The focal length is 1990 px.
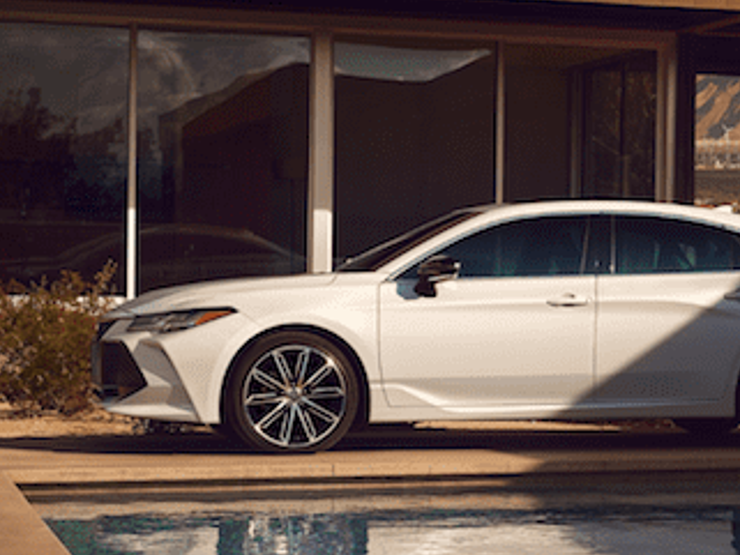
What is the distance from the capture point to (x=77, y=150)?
651 inches

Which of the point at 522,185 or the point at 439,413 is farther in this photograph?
the point at 522,185

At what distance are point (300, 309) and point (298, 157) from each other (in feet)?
19.2

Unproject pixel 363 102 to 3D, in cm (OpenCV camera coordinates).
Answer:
(-6, -150, 1712)

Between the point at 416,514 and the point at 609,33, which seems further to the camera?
the point at 609,33

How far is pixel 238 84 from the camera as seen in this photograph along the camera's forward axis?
16986mm

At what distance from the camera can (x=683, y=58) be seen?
18.0 meters

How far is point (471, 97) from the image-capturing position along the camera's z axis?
57.0 feet

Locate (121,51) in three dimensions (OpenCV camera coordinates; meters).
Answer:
(-2.06, -1.88, 16.74)

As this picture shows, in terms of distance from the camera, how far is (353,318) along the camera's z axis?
11.3 metres

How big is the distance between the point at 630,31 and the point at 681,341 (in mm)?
6487

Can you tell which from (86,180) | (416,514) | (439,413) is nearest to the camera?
(416,514)

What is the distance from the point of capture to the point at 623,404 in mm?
11717

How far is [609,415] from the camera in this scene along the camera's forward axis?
11745mm

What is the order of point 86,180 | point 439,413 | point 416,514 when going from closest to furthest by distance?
point 416,514 → point 439,413 → point 86,180

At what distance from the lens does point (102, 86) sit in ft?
54.8

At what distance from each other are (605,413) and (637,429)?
6.59ft

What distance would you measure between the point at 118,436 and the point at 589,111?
264 inches

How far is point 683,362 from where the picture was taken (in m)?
11.7

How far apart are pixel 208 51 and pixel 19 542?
31.0 ft

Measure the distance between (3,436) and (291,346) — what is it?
8.20ft

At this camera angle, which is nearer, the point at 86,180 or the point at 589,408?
the point at 589,408

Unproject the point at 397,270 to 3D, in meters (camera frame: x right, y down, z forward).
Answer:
(0.16, -0.04, 11.43)
